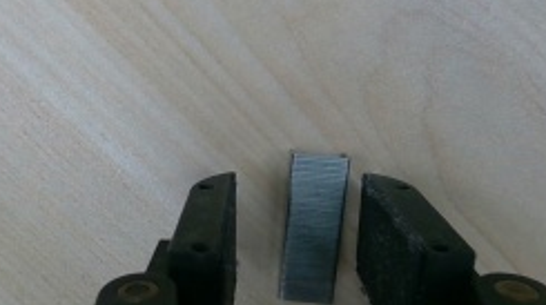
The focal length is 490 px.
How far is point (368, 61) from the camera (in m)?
0.11
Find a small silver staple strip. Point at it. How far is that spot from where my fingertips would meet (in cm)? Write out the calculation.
Where the fingertips would meet: at (295, 219), depth ≈ 11.2 cm
Small silver staple strip: at (319, 170), depth ≈ 10.6 cm
Forward = object depth − fingertip depth = 10.6 − 11.2 = -0.6 cm
Right of the fingertips ≈ 0.5 cm
Down from the fingertips ≈ -1.1 cm
Straight-line distance = √(forward² + right² + down²) = √((-0.6)² + 0.5² + (-1.1)²) = 1.3 cm
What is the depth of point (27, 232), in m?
0.12
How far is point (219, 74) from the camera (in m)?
0.11
